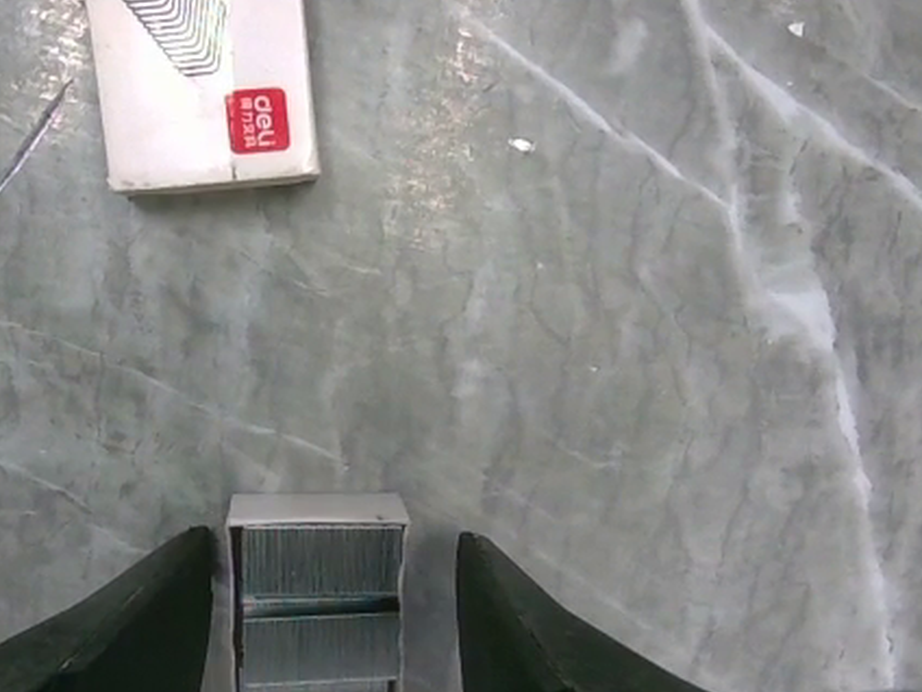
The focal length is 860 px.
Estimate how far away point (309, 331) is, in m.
0.145
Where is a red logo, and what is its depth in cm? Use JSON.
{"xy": [259, 122], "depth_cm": 12.0}
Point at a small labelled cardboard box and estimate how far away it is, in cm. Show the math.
Position in the image: (196, 14)
Endpoints: (96, 66), (304, 47)
Size in the image = sqrt((304 - 96)^2 + (66 - 47)^2) = 209 px
Actual size: about 2.9 cm
Depth = focal length * actual size / size in the image = 860 * 2.9 / 209 = 11.9 cm
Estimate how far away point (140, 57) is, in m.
0.118
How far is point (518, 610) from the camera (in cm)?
10.5
